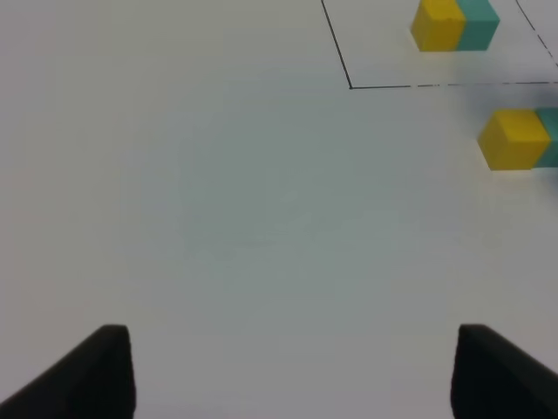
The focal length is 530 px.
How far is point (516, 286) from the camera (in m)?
0.413
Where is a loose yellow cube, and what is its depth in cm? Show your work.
Location: (514, 140)
Edges: (479, 139), (549, 139)
Apparent size = 549 − 479 = 70 px
True size ≈ 6.1 cm
Distance = focal length × true size / apparent size = 530 × 6.1 / 70 = 46.2 cm
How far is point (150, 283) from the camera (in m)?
0.395
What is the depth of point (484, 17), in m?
0.574
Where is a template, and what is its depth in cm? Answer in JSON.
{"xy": [384, 57], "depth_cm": 58.2}
